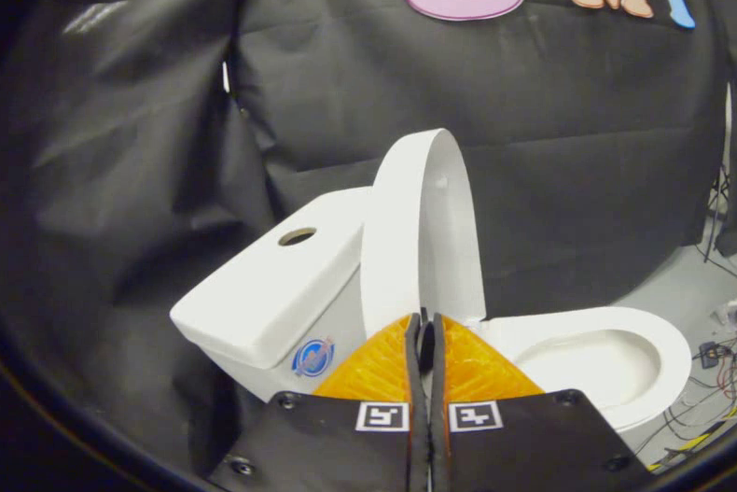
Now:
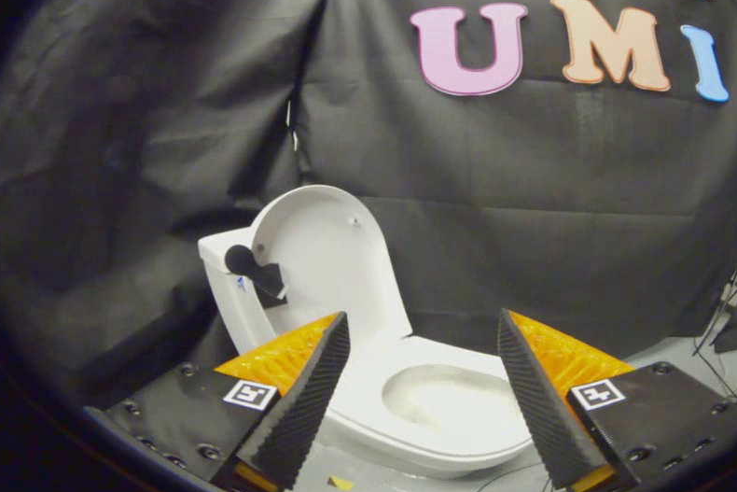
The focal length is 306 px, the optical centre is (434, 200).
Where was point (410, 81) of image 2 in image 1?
[391, 10]
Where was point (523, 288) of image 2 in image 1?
[559, 226]
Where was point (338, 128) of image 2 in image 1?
[300, 80]
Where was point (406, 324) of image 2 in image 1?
[482, 304]
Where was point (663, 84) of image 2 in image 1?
[648, 11]
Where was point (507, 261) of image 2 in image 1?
[545, 202]
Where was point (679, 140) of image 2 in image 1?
[668, 62]
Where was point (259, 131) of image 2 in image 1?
[194, 104]
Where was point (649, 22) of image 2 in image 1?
out of view
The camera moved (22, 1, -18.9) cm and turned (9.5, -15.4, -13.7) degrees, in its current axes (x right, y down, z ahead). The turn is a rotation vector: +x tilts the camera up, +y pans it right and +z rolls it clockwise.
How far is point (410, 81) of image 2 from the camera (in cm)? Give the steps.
In image 1: (391, 10)
Lens distortion: too large to triangulate
Depth ≈ 76.2 cm
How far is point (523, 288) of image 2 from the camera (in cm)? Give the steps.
In image 1: (559, 226)
Lens distortion: too large to triangulate
Depth ≈ 77.2 cm
